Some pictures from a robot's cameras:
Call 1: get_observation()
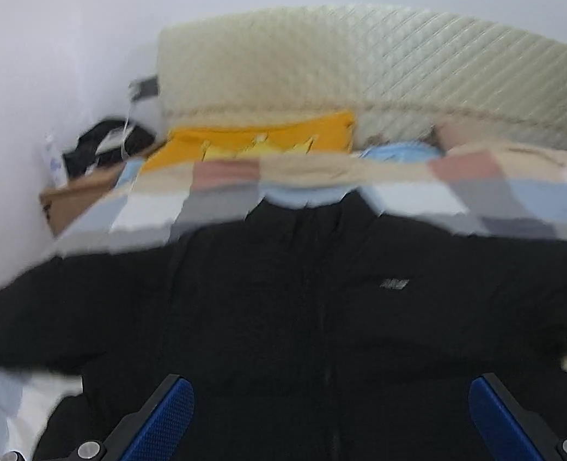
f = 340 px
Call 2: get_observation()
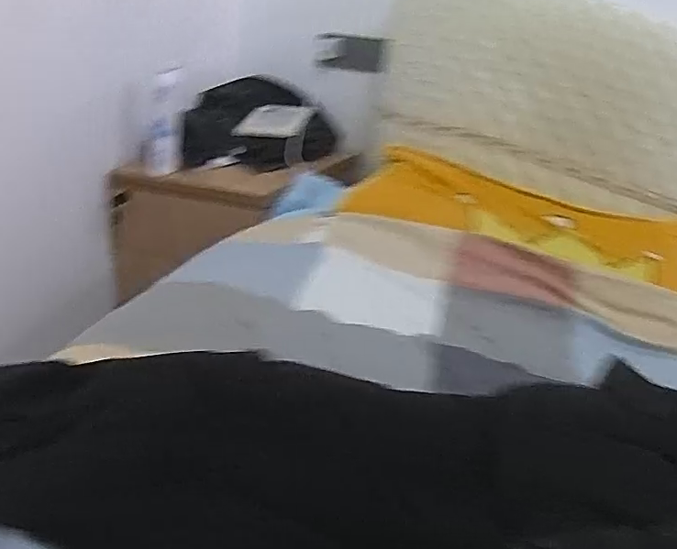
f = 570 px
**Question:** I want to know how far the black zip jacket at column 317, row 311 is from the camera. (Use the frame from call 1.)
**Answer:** about 38.4 cm

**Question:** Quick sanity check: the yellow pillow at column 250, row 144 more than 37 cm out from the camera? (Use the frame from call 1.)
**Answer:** yes

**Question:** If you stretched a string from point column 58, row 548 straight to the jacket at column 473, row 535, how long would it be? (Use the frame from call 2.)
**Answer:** about 30.7 cm

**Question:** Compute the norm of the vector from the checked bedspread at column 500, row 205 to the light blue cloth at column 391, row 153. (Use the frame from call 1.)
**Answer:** about 38.4 cm

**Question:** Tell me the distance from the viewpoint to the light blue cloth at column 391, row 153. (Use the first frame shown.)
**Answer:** about 94.1 cm

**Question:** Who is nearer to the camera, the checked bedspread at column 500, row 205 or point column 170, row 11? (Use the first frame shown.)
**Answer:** the checked bedspread at column 500, row 205

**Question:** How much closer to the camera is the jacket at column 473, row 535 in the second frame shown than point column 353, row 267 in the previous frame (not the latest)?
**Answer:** 9.1 cm

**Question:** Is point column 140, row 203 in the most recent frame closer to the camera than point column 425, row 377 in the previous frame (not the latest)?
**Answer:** no

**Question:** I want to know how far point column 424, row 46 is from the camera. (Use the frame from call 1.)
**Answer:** about 90.6 cm

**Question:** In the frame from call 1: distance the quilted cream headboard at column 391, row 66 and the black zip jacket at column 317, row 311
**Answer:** about 90.7 cm

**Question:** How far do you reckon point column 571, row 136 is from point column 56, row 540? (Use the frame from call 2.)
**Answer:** about 104.4 cm

